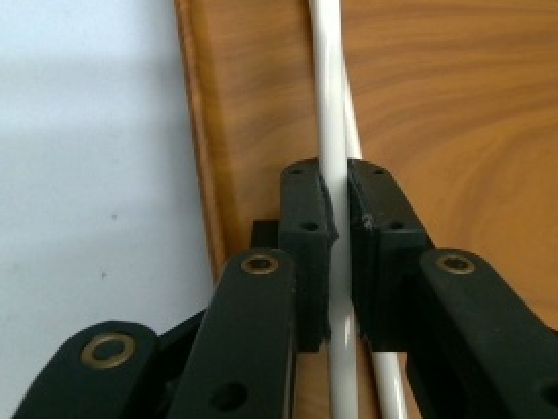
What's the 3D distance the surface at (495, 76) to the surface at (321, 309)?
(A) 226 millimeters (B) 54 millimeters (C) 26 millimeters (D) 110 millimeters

D

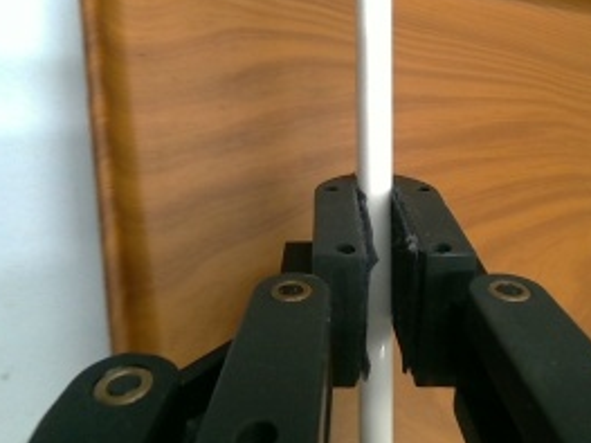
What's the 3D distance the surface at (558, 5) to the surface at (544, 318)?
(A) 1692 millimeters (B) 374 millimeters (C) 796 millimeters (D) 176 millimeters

D

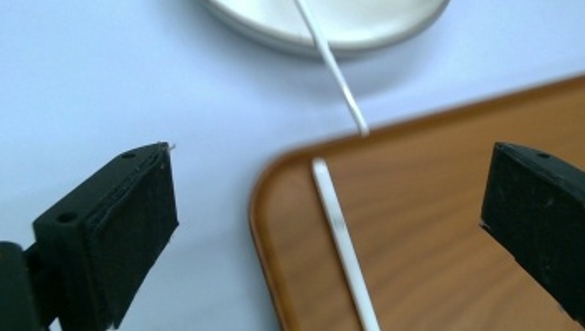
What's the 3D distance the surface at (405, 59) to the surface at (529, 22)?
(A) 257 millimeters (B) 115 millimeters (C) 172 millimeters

B

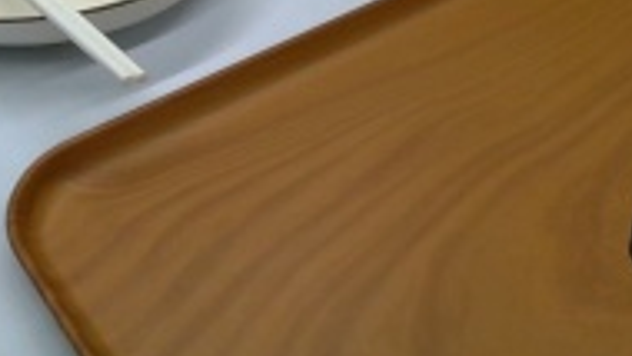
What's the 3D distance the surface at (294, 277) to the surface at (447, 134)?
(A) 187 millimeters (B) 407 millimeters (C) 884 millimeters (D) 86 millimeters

D

